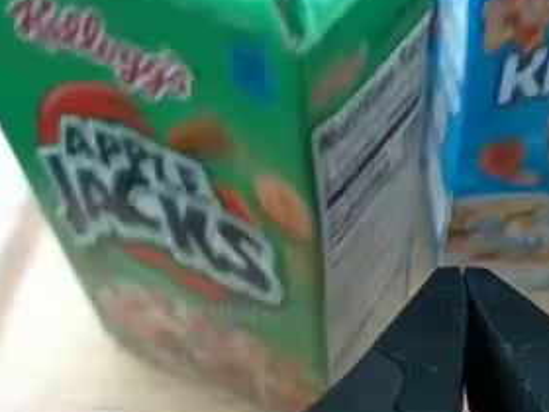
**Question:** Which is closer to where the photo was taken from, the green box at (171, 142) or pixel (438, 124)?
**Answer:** the green box at (171, 142)

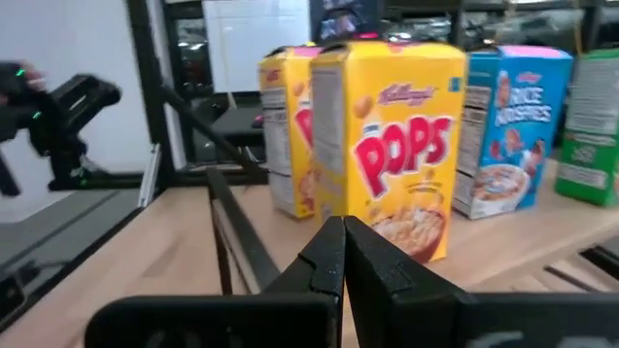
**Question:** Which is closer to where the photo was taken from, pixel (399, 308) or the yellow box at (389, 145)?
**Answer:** pixel (399, 308)

